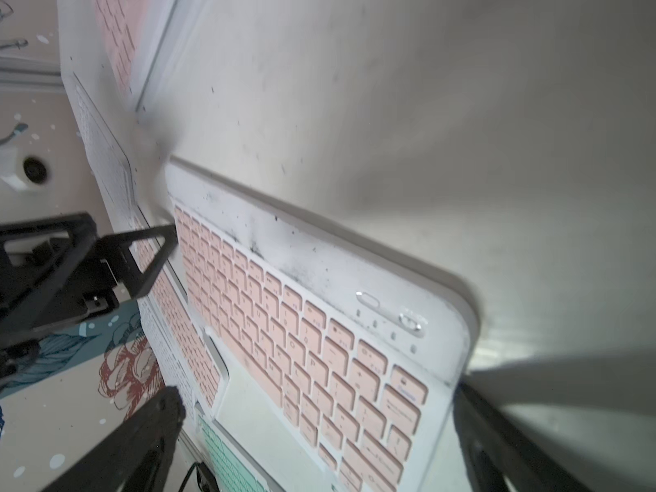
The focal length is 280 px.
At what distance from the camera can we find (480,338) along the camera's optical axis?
0.292 ft

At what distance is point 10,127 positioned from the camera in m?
0.502

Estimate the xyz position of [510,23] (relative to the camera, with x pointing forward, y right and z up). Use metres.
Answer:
(0.064, 0.041, 0.047)

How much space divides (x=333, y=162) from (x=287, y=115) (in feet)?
0.102

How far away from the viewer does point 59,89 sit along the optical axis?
1.792ft

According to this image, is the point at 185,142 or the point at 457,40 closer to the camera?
the point at 457,40

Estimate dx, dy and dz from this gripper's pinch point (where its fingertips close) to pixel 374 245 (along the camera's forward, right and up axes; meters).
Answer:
(0.011, 0.021, 0.050)

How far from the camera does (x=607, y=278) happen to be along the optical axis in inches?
2.58

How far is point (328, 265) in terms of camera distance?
122mm

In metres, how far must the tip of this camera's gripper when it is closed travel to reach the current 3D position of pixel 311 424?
0.087

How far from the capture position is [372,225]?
0.105 m

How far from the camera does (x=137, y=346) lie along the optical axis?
62.5cm

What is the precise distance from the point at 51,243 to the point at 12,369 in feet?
0.383

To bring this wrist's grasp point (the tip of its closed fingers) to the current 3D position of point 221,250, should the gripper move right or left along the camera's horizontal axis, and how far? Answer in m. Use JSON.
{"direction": "left", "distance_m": 0.071}

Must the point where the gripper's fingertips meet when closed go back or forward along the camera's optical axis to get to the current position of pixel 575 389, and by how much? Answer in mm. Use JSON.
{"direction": "back", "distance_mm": 20}

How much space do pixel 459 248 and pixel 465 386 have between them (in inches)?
1.71

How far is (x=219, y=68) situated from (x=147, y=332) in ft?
1.856

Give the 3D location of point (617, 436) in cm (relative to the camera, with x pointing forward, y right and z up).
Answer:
(7.2, 7.1, -4.4)

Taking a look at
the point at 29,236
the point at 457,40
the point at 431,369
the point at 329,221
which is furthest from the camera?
the point at 29,236

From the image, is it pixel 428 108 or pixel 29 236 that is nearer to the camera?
pixel 428 108

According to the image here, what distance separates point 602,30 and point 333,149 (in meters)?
0.073

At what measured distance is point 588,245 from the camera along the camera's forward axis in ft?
0.217

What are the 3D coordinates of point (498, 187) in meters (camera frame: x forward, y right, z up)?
(0.075, 0.045, 0.014)

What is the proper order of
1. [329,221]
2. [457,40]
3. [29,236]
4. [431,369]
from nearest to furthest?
[457,40]
[431,369]
[329,221]
[29,236]

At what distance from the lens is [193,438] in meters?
0.493

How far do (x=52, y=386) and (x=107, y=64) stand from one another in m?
0.592

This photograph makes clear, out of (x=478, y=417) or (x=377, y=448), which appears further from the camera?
(x=377, y=448)
